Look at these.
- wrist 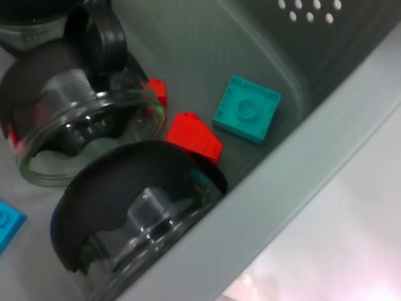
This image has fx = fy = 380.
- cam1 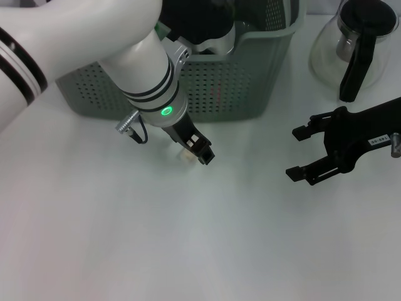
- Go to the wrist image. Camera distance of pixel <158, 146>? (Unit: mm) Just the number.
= 165
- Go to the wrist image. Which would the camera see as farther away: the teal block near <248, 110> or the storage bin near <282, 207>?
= teal block
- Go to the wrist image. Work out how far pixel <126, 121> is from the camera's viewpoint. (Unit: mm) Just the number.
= 222
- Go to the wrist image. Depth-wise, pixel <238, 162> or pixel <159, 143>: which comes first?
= pixel <159, 143>
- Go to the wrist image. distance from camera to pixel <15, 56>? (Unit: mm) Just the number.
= 233
